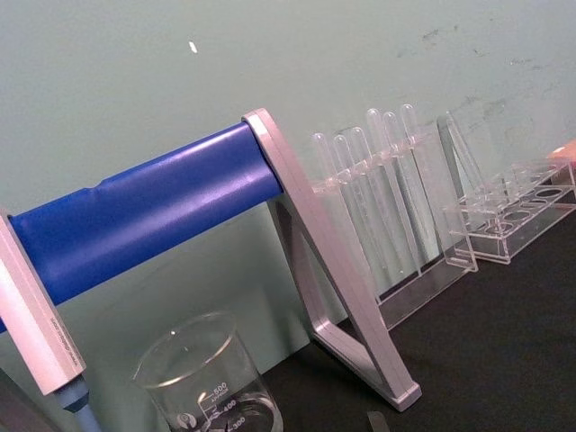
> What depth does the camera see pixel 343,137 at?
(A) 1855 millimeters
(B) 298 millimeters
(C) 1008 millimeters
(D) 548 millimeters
(D) 548 millimeters
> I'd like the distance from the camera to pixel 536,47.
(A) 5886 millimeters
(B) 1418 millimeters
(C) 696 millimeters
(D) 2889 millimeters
(C) 696 millimeters
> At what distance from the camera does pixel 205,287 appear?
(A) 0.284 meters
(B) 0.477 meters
(B) 0.477 meters
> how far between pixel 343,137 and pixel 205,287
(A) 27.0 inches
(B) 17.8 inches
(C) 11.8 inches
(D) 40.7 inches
(C) 11.8 inches
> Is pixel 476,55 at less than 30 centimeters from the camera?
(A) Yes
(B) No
(B) No
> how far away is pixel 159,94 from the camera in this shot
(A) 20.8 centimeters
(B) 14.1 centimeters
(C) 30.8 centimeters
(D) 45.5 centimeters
(D) 45.5 centimeters
